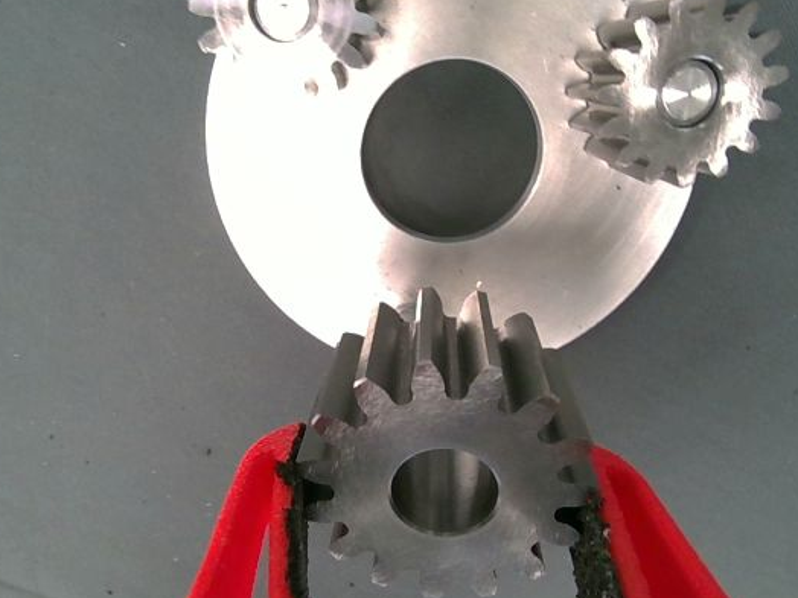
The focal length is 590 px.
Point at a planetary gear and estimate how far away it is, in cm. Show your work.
Location: (287, 2)
Edge pixels: (197, 15), (369, 15)
Apparent size = 369 − 197 = 172 px
True size ≈ 3.7 cm
Depth = focal length × true size ÷ apparent size = 590 × 3.7 ÷ 172 = 12.7 cm
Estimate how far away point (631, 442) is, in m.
0.202
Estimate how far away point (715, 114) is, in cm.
13.0
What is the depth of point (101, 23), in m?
0.157
